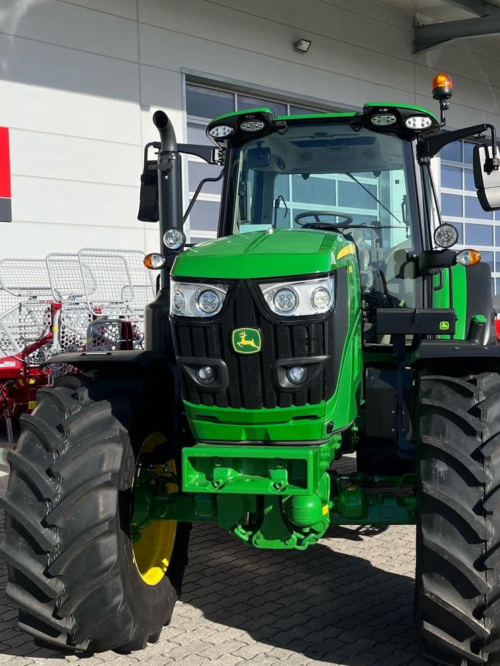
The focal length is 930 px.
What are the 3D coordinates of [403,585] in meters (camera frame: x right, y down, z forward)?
(0.77, 1.27, 4.65)

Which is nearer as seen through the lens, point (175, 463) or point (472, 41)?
point (175, 463)

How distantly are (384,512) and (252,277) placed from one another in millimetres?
1152

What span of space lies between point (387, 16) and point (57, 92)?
6773mm

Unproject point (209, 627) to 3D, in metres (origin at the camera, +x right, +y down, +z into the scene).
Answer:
(-0.18, 1.33, 4.20)

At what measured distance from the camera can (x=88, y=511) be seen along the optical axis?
349cm

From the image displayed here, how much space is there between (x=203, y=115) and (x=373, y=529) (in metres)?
7.93

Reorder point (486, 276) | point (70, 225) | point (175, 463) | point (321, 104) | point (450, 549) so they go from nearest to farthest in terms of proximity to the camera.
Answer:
point (450, 549), point (175, 463), point (486, 276), point (70, 225), point (321, 104)

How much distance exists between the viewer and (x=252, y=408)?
138 inches

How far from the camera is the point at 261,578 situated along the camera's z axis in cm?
484

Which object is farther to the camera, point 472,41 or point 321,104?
point 472,41

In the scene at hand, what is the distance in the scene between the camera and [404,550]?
5.29 metres

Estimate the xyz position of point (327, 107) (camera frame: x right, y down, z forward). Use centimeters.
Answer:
(119, -346, 1419)

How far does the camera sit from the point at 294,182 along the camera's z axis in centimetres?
470

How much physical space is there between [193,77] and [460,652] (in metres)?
9.84

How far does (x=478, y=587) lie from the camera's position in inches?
131

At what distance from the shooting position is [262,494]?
3.58 m

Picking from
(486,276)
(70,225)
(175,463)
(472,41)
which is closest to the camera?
(175,463)

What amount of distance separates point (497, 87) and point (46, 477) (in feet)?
52.8

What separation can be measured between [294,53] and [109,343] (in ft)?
21.4

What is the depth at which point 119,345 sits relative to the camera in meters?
8.73

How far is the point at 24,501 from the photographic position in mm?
3547
